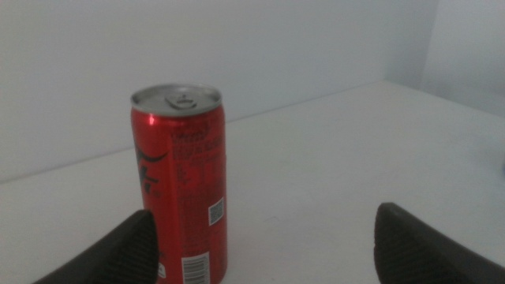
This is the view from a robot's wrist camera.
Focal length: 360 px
**How far should the end effector advance along its axis to be level with the can at (181, 181) in cm? Just the number.**
9.4

**Tell me the sideways offset of the can at (181, 181) relative to the end effector. Give it in cm. Just the number. Use signs: + is right.**
-4.7

